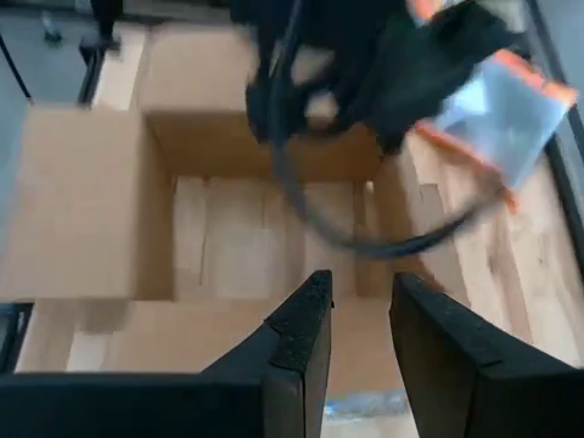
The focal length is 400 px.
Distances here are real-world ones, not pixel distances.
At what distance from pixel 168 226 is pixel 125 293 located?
0.17 m

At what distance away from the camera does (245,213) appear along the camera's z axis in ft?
1.80

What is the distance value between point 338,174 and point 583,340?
0.41 meters

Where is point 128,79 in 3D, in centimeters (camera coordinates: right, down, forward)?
(-25.1, -21.5, 62.8)

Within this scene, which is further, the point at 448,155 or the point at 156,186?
the point at 448,155

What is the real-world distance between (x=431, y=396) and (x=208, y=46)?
0.46 m

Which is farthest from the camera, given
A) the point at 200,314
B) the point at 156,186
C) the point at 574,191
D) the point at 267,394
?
the point at 574,191

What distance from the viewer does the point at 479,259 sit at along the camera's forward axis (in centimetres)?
54.4

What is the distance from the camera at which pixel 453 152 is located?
61.7 cm

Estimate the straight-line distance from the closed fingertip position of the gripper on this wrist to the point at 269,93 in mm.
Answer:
198

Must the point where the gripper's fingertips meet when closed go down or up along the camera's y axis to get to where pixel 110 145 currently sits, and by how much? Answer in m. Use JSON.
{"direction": "up", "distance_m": 0.092}

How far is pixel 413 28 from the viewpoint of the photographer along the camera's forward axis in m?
0.22

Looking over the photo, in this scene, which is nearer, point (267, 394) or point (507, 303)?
point (267, 394)

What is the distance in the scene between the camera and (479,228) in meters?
0.57

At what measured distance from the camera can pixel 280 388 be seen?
0.04 m

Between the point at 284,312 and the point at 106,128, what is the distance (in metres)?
0.40

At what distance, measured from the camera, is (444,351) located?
0.07 metres

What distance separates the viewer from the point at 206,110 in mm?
430

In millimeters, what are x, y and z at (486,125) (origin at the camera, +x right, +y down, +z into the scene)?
(313, -150, 609)

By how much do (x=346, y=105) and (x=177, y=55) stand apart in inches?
10.48

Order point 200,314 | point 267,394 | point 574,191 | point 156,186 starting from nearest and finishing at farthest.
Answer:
point 267,394, point 200,314, point 156,186, point 574,191

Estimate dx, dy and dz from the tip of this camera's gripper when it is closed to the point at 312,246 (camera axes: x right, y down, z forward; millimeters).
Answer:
(9, 18, 429)

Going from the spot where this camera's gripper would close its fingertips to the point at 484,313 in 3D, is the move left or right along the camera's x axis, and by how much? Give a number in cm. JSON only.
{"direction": "right", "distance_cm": 24.2}

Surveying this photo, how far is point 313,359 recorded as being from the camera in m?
0.06

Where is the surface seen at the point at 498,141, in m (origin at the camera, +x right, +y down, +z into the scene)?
(0.330, -0.124, 0.603)

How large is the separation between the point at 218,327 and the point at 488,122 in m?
0.53

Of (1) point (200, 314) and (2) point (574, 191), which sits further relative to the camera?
(2) point (574, 191)
